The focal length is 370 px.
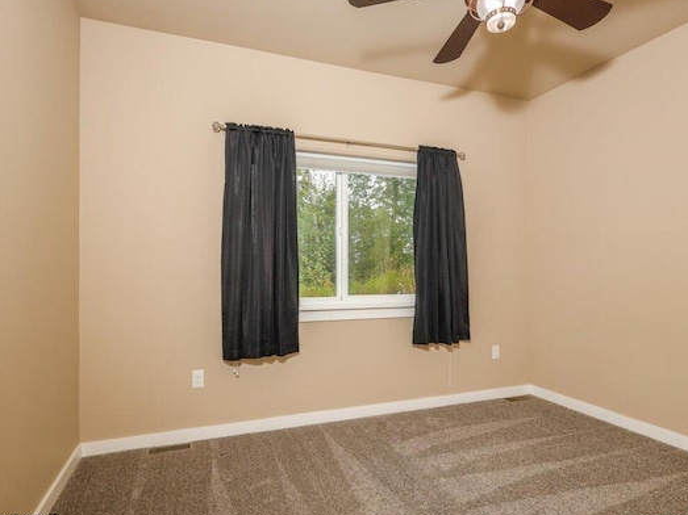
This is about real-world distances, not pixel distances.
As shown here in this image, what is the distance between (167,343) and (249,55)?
2013 millimetres

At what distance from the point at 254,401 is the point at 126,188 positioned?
1612 millimetres

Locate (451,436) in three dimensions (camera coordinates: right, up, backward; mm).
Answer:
(716, -1198, -2427)

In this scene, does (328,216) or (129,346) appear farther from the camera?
(328,216)

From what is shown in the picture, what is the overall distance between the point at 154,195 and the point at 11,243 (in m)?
1.02

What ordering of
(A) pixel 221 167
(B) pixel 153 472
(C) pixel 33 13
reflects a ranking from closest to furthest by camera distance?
(C) pixel 33 13
(B) pixel 153 472
(A) pixel 221 167

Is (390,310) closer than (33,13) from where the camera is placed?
No

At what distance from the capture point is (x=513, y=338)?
3.28 metres

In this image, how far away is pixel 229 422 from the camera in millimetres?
2408

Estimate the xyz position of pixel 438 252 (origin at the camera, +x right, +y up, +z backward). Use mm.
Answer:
(734, 33, -2871)

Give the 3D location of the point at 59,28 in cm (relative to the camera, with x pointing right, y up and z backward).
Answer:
(-147, 118, -187)

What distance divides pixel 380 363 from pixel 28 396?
2.11 metres

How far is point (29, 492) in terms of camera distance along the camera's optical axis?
145cm

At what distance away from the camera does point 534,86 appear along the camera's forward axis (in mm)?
3108

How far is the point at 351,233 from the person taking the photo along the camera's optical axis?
2870 millimetres

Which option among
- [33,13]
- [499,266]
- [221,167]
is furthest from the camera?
[499,266]

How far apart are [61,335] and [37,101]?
1124 millimetres

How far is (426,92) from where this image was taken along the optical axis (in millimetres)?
3034

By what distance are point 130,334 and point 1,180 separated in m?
1.20

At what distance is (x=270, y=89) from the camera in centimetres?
257

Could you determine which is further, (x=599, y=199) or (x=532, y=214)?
(x=532, y=214)

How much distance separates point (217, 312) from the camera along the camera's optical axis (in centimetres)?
242

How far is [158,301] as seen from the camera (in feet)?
7.50
